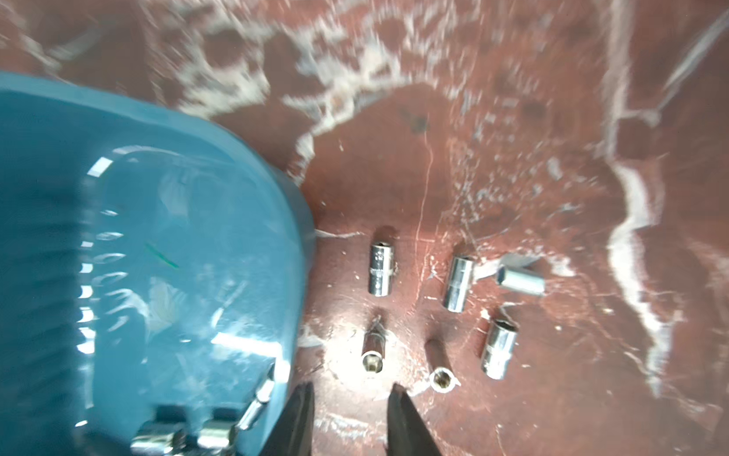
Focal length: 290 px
| depth at the spot at pixel (55, 207) (centimetres) | 15.6 |
| dist the spot at pixel (391, 315) to the spot at pixel (55, 207) (centimetres) | 19.7 |
| measured depth of the spot at pixel (153, 439) (centimetres) | 17.4 |
| the spot at pixel (154, 166) depth (centimetres) | 16.4 |
| the spot at pixel (447, 78) / the spot at pixel (313, 449) distance (centimetres) | 21.5 |
